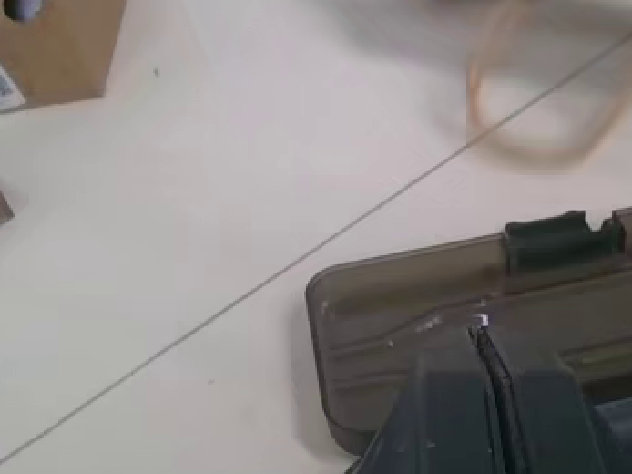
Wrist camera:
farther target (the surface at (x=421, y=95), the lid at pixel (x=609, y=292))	the surface at (x=421, y=95)
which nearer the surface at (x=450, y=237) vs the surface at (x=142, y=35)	the surface at (x=450, y=237)
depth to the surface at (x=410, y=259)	11in
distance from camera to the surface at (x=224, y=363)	10in
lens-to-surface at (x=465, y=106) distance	15in
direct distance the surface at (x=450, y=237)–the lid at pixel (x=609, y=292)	3in
